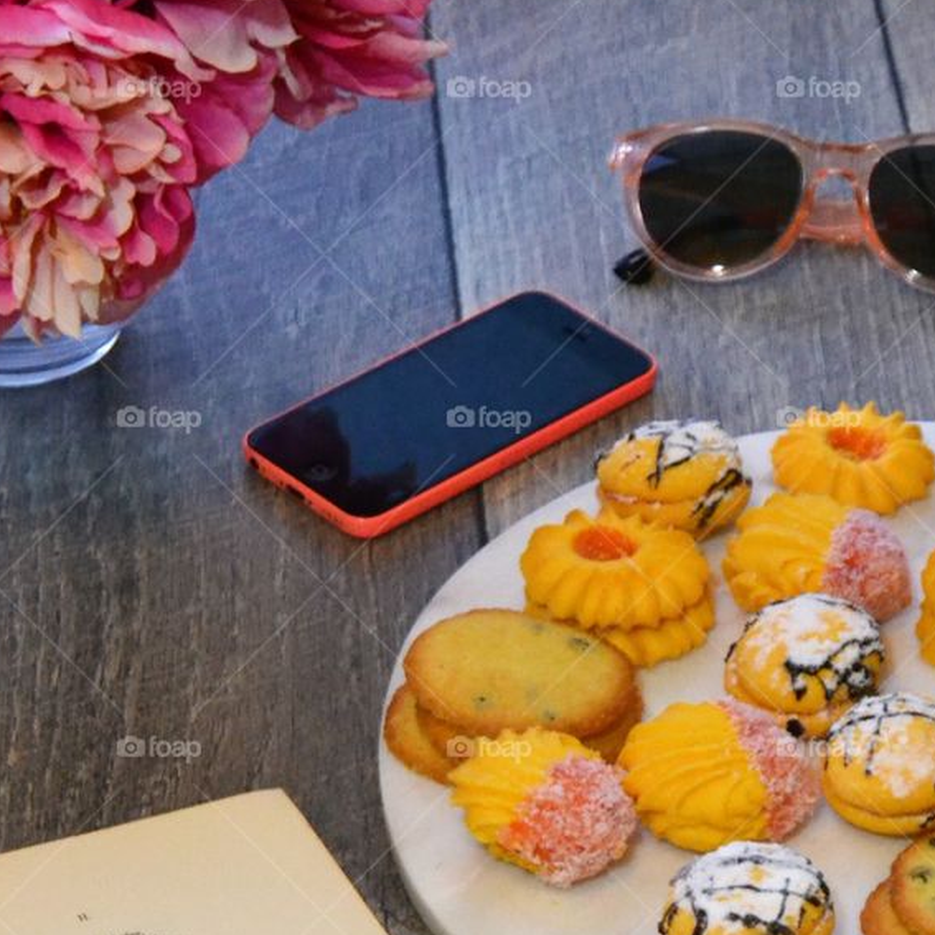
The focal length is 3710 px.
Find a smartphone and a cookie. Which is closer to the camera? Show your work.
Smartphone: at (449, 413), depth ≈ 108.6 cm
Cookie: at (516, 676), depth ≈ 96.9 cm
Comparison: 96.9 < 108.6
Closer: cookie
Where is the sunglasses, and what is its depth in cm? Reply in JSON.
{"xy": [883, 211], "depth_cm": 112.7}
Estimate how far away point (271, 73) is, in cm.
98.5
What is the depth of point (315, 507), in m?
1.07
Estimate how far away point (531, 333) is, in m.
1.11
